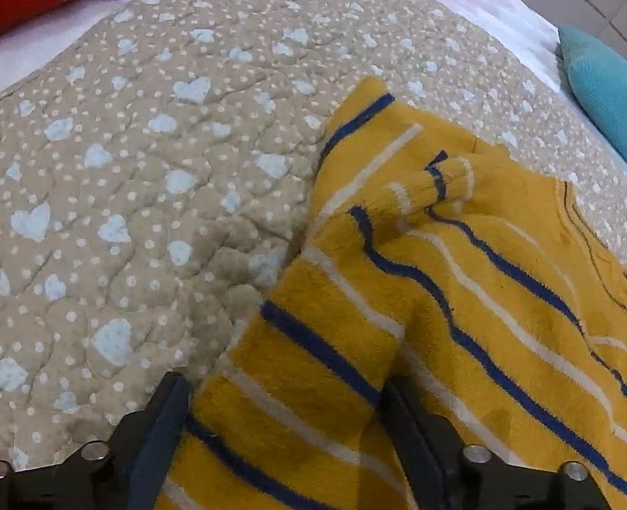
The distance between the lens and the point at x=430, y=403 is 10.4 centimetres.
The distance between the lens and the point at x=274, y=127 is 16.4 centimetres.
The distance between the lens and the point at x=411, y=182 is 13.0 centimetres.
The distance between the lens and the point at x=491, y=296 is 12.8 centimetres.
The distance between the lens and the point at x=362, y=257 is 11.6 centimetres.
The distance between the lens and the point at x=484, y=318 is 12.2 centimetres.
